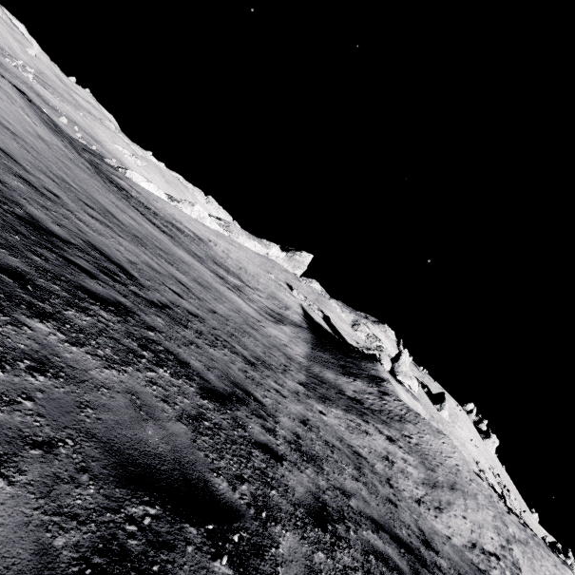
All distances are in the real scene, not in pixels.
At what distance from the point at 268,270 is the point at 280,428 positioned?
3450 centimetres

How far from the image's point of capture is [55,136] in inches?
542

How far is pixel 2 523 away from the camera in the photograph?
4.10 ft

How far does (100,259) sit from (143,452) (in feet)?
16.6

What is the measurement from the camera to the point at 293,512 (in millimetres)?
3422

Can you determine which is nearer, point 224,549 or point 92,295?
point 224,549

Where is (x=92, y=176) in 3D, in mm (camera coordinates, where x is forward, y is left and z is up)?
(14321, 9288, 5285)

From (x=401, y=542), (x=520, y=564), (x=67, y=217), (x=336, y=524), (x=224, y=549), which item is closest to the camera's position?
(x=224, y=549)

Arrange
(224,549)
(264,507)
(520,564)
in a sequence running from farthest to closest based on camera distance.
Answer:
(520,564)
(264,507)
(224,549)

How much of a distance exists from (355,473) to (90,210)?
1058cm

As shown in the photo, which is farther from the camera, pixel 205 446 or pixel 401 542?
pixel 401 542

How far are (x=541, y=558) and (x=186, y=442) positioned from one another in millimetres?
20064

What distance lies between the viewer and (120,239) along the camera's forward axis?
899 cm

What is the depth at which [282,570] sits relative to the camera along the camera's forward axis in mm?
2425

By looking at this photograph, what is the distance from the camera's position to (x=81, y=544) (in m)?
1.42

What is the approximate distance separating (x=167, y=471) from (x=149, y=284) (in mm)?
5889

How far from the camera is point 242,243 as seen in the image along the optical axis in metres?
42.7

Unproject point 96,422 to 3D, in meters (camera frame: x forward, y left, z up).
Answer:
(2.18, 1.39, -0.98)

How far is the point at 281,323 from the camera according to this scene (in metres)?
22.3

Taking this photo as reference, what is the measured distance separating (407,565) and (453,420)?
56.3 metres

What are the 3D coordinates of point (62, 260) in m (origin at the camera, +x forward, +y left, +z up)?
(4.51, 3.39, 0.40)

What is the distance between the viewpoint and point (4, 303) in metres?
2.48

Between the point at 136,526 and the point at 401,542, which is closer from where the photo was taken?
the point at 136,526
